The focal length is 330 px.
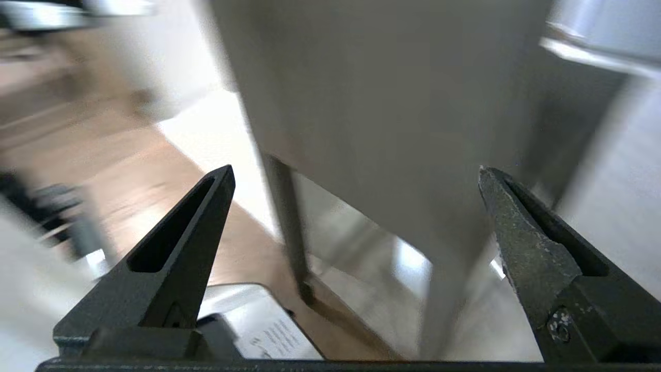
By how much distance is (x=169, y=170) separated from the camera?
1.285m

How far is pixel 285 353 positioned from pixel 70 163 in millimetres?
1392

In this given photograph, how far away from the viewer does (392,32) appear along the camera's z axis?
0.654 feet

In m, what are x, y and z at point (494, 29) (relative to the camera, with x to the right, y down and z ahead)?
(0.079, -0.077, 0.161)

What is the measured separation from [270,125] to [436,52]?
265 mm

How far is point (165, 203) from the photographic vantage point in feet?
3.818

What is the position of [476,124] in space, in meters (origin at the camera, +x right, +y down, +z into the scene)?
(0.087, -0.038, 0.201)

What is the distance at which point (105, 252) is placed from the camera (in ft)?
1.568

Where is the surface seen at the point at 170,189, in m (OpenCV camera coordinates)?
(-0.594, 0.009, 1.209)

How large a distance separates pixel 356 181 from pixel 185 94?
60.41 inches

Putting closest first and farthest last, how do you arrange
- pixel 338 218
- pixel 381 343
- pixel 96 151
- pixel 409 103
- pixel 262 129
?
pixel 409 103
pixel 262 129
pixel 381 343
pixel 338 218
pixel 96 151

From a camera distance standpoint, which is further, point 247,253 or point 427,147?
point 247,253

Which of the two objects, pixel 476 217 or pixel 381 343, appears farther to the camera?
pixel 381 343

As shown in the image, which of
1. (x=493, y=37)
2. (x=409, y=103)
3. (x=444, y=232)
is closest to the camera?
(x=493, y=37)

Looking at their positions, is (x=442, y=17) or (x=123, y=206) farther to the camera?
(x=123, y=206)

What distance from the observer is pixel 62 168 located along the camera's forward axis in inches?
54.58

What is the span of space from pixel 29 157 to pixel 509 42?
1968mm

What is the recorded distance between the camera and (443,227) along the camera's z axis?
29.2 centimetres

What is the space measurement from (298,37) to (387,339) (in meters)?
0.709

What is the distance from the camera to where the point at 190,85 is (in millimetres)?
1605

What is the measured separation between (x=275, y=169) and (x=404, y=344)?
517 millimetres

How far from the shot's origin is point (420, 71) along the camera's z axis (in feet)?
0.664

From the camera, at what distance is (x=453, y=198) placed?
255mm
